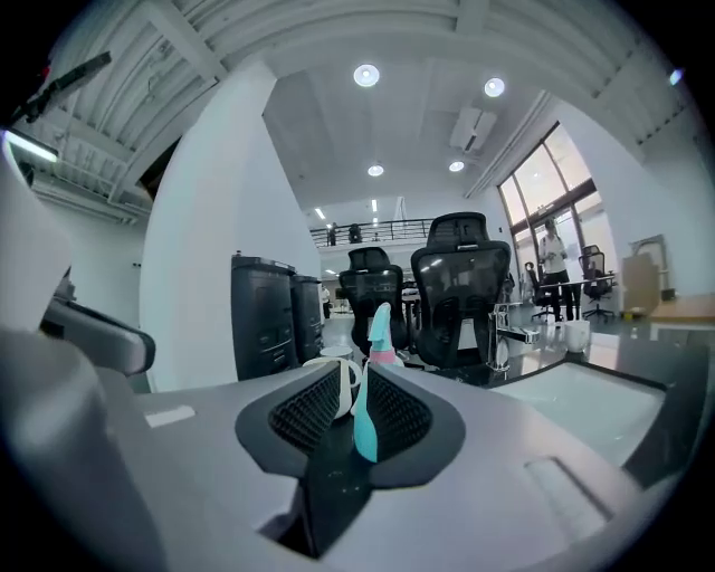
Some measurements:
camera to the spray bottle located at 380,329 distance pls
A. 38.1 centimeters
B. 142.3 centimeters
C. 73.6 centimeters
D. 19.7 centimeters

D.

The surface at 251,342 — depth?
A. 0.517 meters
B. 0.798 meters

B.

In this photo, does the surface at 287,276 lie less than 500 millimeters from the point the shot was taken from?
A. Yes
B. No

B.

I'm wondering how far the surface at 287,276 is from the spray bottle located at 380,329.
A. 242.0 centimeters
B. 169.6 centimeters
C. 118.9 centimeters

C.

